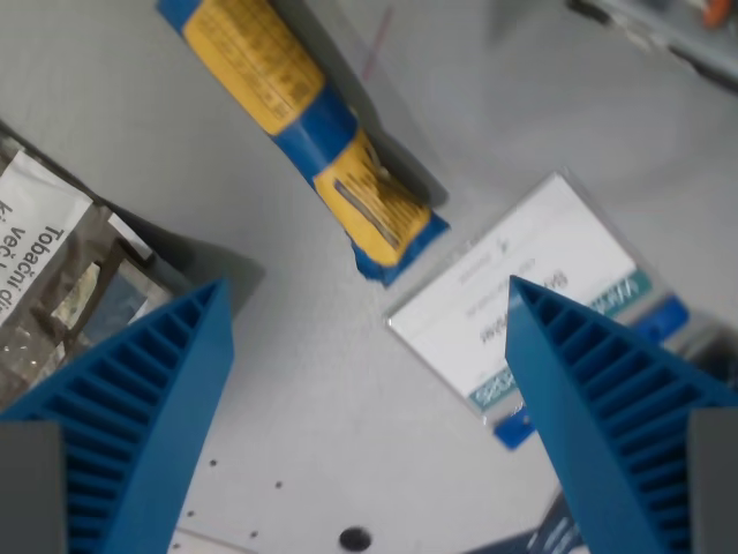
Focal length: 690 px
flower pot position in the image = No flower pot in view.
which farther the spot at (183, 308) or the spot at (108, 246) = The spot at (108, 246).
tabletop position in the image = (311, 392)
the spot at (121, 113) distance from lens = 0.292 m.
